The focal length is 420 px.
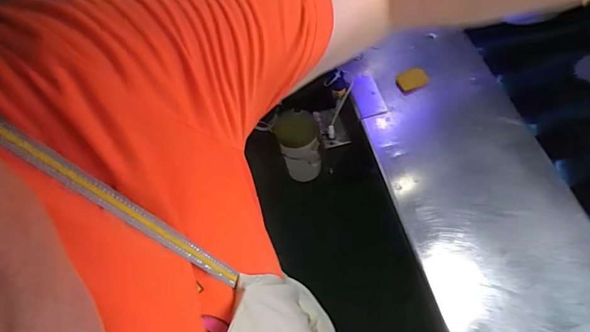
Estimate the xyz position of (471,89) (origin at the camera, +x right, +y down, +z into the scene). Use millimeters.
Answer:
(293, -127, 705)

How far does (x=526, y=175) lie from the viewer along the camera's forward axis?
24.26 inches

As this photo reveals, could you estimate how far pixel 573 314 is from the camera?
0.513m

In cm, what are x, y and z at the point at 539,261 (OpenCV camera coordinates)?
(31.8, 12.4, 55.0)

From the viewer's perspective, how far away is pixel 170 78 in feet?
0.674

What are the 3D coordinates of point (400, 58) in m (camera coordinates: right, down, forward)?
(0.193, -0.197, 0.776)

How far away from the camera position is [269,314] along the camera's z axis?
0.268m

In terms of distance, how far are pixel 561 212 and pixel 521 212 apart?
2.08 inches

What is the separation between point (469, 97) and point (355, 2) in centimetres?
48.2

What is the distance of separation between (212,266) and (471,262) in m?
0.437

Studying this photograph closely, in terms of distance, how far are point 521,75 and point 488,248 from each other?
380 millimetres

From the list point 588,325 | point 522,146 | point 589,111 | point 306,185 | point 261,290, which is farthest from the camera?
point 306,185

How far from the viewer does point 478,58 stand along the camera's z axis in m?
0.764

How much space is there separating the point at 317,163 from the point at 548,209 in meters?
0.381

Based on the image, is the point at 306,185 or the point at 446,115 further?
the point at 306,185

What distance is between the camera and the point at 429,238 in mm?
591

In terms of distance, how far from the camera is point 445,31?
78.3 centimetres

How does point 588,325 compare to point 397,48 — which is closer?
point 588,325

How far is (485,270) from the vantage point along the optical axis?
0.554m

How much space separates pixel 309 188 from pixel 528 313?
19.94 inches

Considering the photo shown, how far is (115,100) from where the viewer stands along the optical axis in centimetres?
18.6

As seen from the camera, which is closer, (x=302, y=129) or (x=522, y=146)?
(x=522, y=146)

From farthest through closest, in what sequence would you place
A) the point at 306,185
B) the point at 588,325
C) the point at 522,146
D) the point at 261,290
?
the point at 306,185
the point at 522,146
the point at 588,325
the point at 261,290
